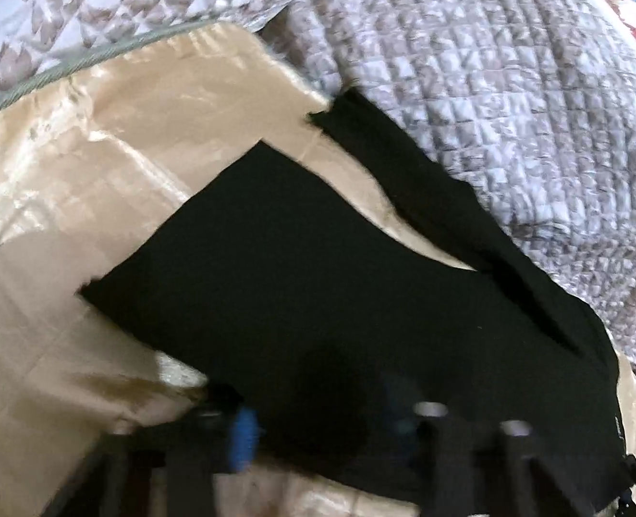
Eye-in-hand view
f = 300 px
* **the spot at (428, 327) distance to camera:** 15.8 centimeters
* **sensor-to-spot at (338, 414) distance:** 10.4 centimeters
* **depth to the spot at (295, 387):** 10.6 centimeters
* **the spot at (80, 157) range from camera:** 10.9 centimeters
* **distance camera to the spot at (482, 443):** 5.9 centimeters
